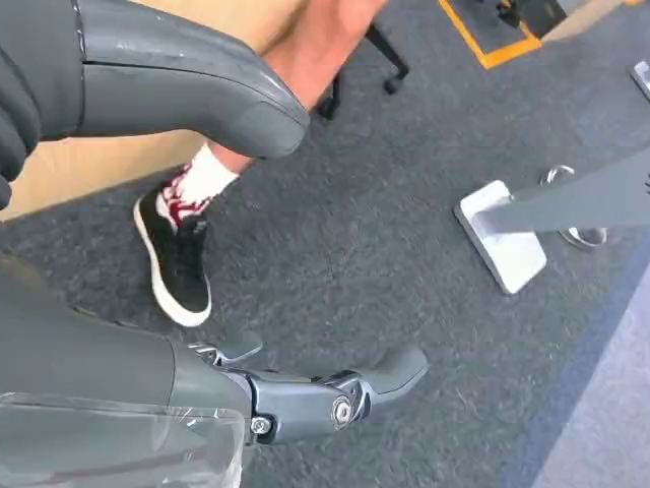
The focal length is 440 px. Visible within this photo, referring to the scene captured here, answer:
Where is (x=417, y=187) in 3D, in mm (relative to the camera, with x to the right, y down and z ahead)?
(295, -180, 1416)

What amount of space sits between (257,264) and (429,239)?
0.581 metres

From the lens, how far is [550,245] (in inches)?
65.99

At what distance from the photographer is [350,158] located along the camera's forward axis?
4.294 ft

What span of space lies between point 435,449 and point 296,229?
64.0cm

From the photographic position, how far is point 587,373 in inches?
58.84

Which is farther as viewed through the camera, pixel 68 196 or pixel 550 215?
pixel 550 215

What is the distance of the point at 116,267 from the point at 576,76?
2.619m

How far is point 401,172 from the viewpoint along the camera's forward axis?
1406 millimetres

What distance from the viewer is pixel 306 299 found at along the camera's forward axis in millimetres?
1046

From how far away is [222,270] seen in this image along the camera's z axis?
0.962 meters

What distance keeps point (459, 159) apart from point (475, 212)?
24.5 centimetres

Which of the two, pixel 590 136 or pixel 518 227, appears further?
pixel 590 136

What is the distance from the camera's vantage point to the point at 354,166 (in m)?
1.307

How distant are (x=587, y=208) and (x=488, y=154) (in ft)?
1.865

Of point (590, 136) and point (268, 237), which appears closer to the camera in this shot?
point (268, 237)

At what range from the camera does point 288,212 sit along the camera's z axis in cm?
111.4

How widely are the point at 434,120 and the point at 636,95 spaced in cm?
213.6

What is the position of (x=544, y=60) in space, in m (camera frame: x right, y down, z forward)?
(1.149, -0.961, 2.331)

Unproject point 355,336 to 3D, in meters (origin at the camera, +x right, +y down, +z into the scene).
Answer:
(0.075, 0.225, 1.079)

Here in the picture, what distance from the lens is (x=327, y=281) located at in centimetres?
109.9

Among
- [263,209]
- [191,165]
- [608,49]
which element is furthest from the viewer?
[608,49]

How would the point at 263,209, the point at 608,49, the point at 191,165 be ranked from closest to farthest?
the point at 191,165, the point at 263,209, the point at 608,49
